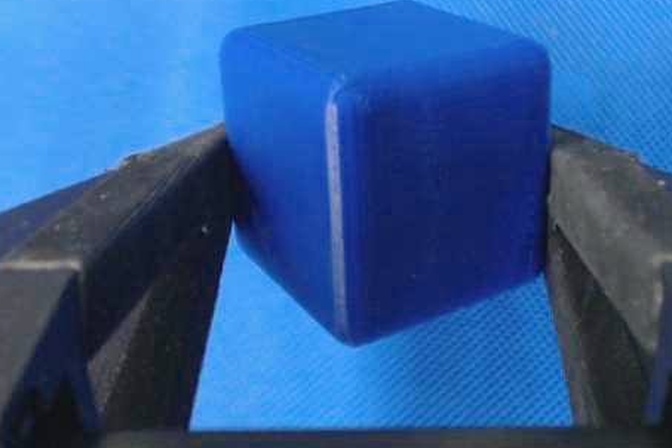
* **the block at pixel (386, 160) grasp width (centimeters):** 4.2
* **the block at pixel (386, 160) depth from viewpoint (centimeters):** 11.6
